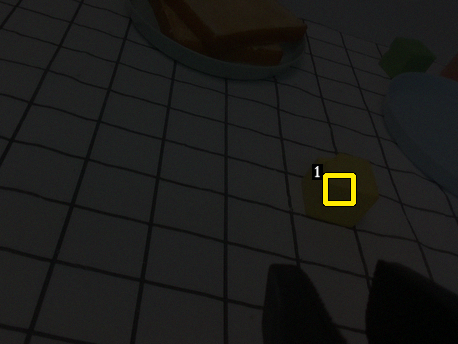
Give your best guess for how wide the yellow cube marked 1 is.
0.052 m
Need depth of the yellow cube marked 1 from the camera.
0.296 m
